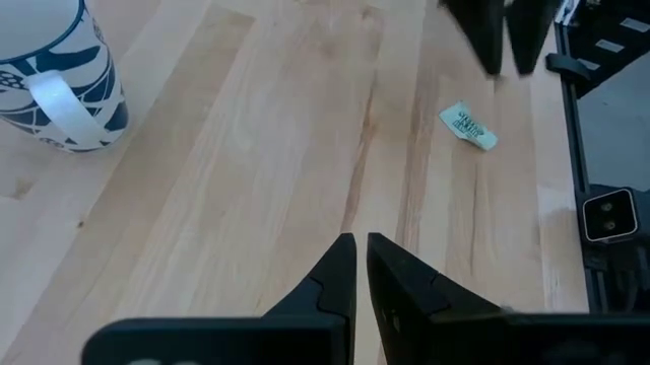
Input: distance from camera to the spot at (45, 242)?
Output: about 23.1 centimetres
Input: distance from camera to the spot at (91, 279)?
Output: about 22.7 centimetres
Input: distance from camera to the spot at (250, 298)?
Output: about 24.2 centimetres
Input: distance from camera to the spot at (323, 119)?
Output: about 32.0 centimetres
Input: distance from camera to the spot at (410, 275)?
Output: about 7.4 centimetres
